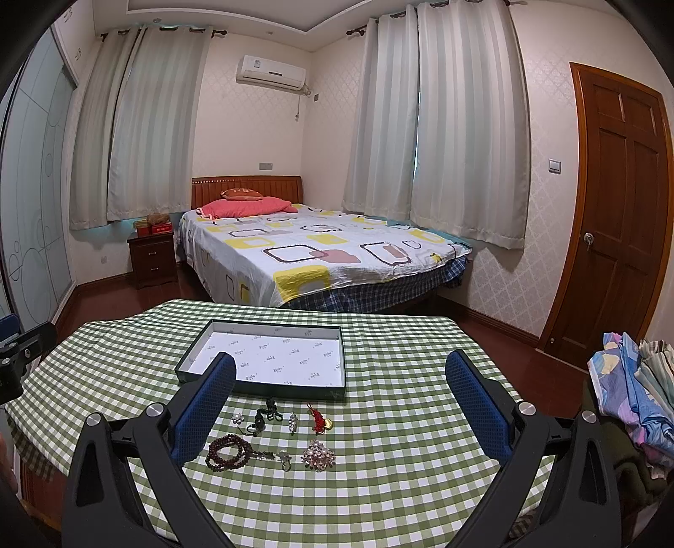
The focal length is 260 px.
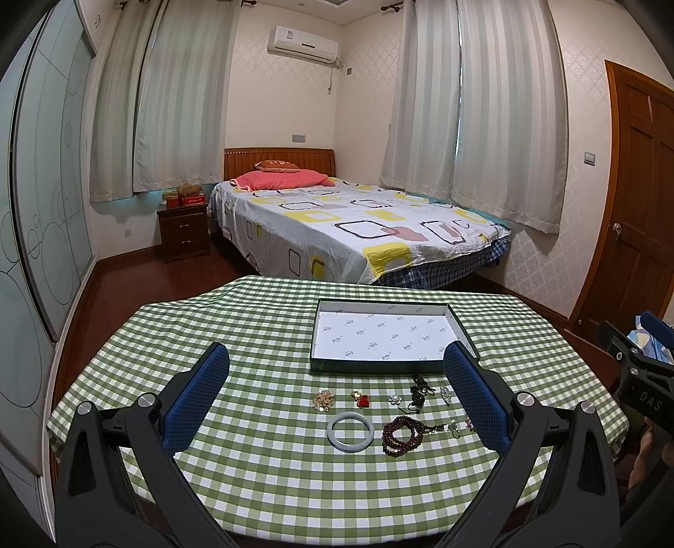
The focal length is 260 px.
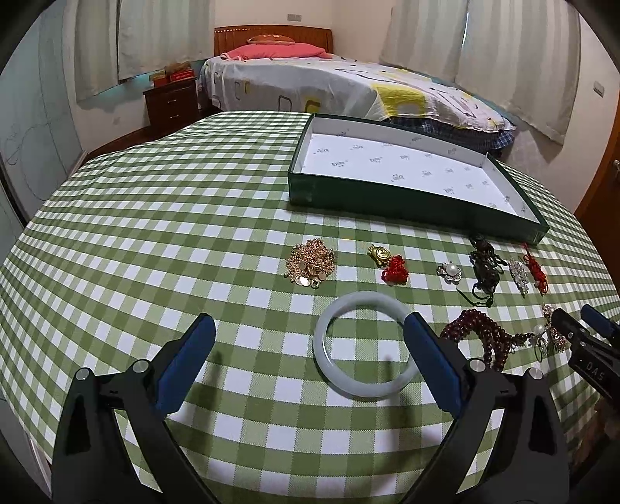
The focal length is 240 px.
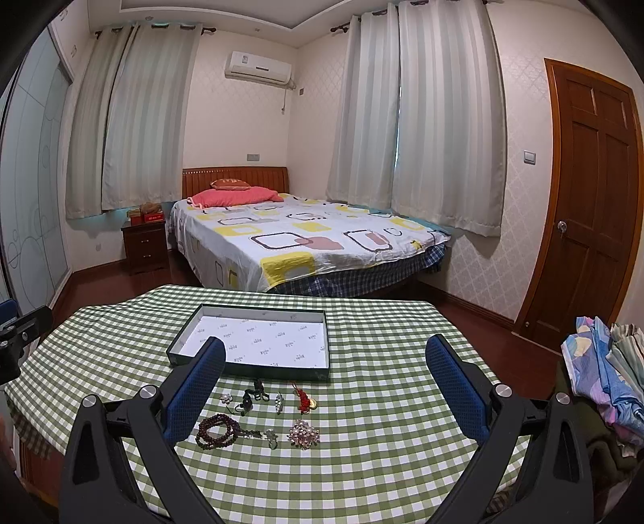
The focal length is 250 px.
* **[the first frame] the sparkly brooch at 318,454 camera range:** 307 millimeters
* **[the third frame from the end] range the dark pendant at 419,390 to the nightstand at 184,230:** 2185 millimeters
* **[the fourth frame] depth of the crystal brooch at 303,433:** 307 millimeters
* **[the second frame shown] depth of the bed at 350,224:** 1101 millimeters
